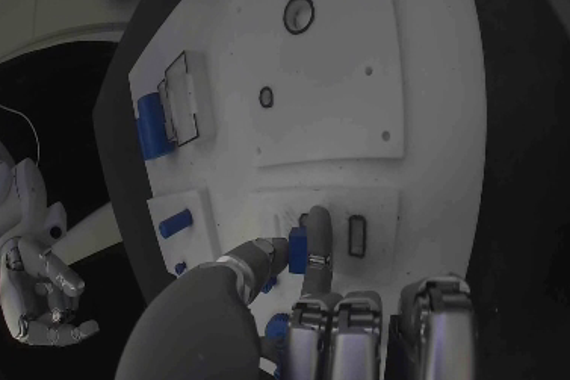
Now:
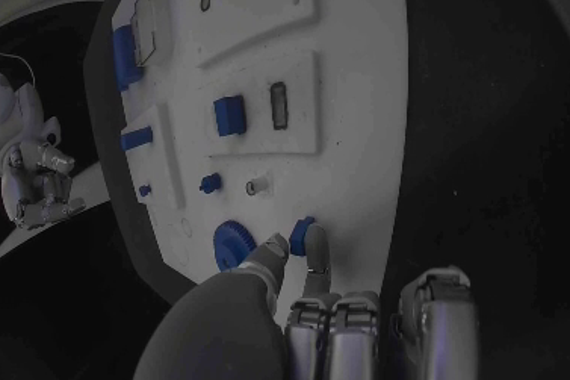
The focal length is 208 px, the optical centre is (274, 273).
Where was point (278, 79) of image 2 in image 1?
[359, 212]
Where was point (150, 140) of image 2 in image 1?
[189, 225]
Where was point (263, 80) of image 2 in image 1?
[341, 208]
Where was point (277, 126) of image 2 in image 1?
[352, 253]
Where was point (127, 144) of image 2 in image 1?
[168, 234]
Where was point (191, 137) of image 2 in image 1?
[240, 230]
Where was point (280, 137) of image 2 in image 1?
[355, 263]
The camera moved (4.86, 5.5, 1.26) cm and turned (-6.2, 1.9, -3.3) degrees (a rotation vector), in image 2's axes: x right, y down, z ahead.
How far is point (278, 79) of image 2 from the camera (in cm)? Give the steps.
In image 1: (359, 212)
Lens distortion: too large to triangulate
Estimated depth ~ 10.7 cm
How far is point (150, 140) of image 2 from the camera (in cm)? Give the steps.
In image 1: (189, 225)
Lens distortion: too large to triangulate
Estimated depth ~ 20.5 cm
